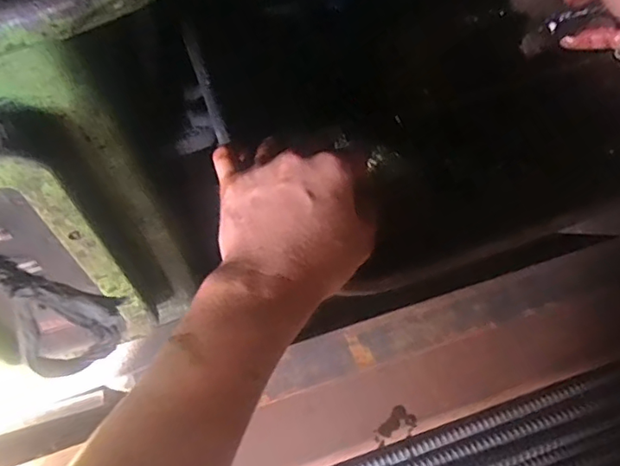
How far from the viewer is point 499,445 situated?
0.59 metres

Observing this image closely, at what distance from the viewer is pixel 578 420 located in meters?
0.60

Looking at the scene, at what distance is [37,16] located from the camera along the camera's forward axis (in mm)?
171

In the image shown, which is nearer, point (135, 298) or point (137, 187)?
point (137, 187)

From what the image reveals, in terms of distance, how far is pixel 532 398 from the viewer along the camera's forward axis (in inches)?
24.02

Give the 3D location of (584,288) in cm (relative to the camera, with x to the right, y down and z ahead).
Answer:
(31.3, 6.3, 62.9)

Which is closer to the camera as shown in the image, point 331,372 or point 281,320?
point 281,320

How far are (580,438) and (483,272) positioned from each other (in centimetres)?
20.3

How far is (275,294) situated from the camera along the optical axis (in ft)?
0.98

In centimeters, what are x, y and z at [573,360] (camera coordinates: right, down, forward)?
(29.4, 14.2, 61.7)

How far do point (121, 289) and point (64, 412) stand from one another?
0.25 m

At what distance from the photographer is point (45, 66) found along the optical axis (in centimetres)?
33.6

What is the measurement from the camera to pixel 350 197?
0.34 metres

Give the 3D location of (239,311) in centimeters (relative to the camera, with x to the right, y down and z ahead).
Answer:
(-3.7, 4.1, 28.8)

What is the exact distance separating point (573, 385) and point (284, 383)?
322 mm

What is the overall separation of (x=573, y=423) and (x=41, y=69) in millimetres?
606

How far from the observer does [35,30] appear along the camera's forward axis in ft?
0.57

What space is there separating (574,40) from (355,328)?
0.34 metres

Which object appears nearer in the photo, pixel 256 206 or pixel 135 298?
pixel 256 206

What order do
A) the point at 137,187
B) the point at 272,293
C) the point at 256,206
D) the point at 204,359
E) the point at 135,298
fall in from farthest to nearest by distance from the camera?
the point at 135,298, the point at 137,187, the point at 256,206, the point at 272,293, the point at 204,359

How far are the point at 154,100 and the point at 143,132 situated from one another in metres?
0.04

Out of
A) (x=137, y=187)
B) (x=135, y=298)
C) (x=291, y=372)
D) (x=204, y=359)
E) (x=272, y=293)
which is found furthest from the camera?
(x=291, y=372)

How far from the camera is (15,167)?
0.34 m
